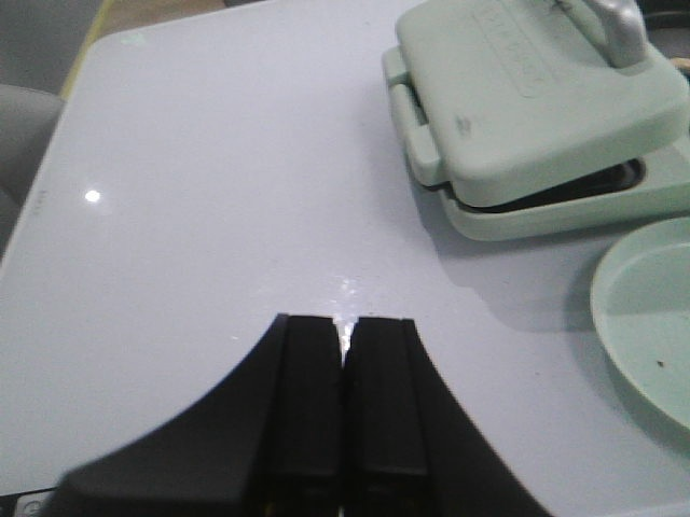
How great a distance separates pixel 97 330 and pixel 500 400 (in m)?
0.337

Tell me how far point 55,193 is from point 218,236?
0.757 feet

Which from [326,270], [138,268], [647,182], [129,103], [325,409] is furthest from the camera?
[129,103]

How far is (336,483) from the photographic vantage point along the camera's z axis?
0.235 ft

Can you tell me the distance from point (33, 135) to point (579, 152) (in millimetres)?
688

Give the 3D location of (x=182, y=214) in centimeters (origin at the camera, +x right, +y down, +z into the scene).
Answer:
(-16.8, -2.0, 54.6)

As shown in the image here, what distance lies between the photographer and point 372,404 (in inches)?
3.31

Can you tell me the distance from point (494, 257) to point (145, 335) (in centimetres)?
30.0

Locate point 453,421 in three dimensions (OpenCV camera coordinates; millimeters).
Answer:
(16, 29, 81)

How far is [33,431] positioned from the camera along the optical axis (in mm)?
406

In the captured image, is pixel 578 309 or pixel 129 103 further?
pixel 129 103

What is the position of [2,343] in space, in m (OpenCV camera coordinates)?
(-0.302, 0.096, 0.469)

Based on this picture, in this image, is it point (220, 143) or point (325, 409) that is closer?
point (325, 409)

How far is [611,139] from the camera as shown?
34.8 cm

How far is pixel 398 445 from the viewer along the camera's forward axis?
7.5cm

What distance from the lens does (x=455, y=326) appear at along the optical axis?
405 millimetres

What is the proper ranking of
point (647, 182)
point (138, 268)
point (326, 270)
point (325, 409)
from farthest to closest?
1. point (138, 268)
2. point (326, 270)
3. point (647, 182)
4. point (325, 409)

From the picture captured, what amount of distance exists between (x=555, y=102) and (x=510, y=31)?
0.337 feet

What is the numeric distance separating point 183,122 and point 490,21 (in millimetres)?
388

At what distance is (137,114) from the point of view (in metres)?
0.696

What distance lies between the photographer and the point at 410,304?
0.425 metres

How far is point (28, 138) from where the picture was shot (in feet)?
2.352
